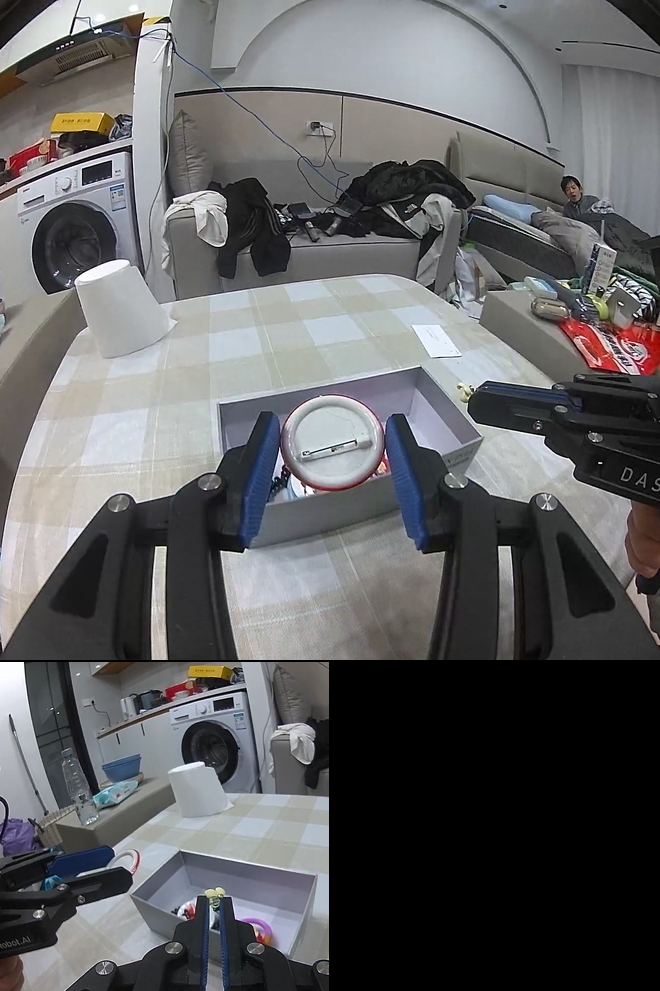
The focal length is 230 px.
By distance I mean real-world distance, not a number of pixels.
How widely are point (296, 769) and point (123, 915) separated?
1.079 meters

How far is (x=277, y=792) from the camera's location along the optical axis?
114.1 cm

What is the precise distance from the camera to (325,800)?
1.434ft

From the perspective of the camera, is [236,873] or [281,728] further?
[281,728]

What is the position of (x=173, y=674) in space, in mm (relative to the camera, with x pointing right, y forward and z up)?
(4, 1955, 1576)

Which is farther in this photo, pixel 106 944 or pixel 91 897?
pixel 106 944

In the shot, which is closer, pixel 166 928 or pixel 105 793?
pixel 166 928

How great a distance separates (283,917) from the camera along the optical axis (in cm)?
21.7

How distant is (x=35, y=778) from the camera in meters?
1.406

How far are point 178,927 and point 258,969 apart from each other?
42 mm

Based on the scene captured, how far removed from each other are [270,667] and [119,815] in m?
1.345

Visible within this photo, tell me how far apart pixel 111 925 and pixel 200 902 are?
240 millimetres

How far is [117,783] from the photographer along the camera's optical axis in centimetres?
80.8

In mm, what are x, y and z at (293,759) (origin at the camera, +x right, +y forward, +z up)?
(633, 969, 356)

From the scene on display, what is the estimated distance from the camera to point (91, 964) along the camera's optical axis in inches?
9.57

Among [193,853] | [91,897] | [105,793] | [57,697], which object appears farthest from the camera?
[57,697]

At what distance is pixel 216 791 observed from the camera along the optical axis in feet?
1.778

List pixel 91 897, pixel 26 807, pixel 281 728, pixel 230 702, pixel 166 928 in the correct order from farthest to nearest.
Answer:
1. pixel 26 807
2. pixel 230 702
3. pixel 281 728
4. pixel 166 928
5. pixel 91 897

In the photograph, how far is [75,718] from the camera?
6.958 ft

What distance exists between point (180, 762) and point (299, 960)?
173.2cm

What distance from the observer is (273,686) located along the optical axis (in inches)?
43.23

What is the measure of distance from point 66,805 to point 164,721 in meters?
1.342

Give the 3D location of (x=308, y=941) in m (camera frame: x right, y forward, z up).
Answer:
(0.145, 0.176, -0.121)
